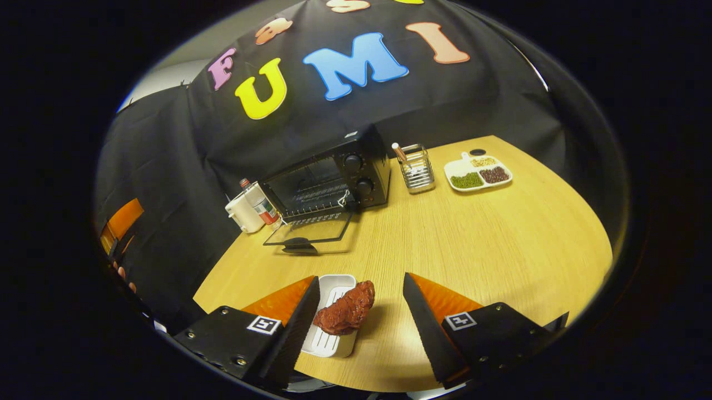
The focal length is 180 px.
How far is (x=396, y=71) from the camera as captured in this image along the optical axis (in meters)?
0.457

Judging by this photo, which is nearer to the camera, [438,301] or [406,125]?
[438,301]

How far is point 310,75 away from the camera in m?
0.518

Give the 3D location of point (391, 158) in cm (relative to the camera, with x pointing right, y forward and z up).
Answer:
(13.1, 67.7, 20.6)

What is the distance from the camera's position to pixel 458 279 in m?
0.191

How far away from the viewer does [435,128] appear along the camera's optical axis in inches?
22.00

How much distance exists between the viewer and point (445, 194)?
0.360 meters

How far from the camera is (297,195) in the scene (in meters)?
0.576

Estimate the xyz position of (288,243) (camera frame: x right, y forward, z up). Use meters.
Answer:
(-0.155, 0.368, -0.098)

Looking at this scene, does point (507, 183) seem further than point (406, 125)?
No

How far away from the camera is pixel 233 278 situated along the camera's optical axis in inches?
15.91

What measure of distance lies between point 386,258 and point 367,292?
11.6cm

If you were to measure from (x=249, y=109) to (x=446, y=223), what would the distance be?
3.110 ft

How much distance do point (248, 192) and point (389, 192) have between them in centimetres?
43.7

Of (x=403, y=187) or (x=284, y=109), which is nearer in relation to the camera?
(x=403, y=187)

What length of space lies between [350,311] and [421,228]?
211 mm

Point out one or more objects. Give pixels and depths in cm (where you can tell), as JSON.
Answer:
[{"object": "small white ribbed tray", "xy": [324, 342]}, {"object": "light wood desk", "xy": [478, 239], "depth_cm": 22.8}]

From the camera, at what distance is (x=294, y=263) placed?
0.365 meters
